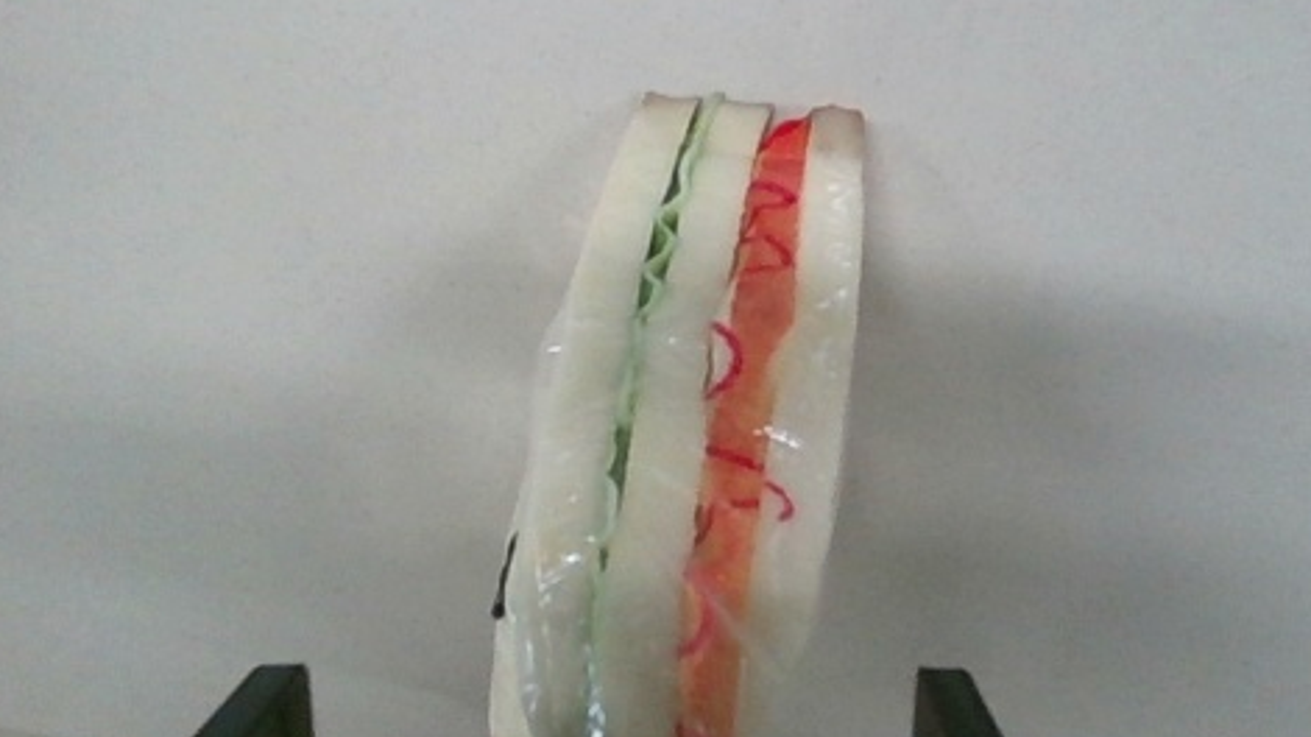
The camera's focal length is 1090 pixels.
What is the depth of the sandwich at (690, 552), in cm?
16.8
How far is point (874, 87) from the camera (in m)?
0.221
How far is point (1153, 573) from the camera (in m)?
0.245
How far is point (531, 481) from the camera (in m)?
0.168
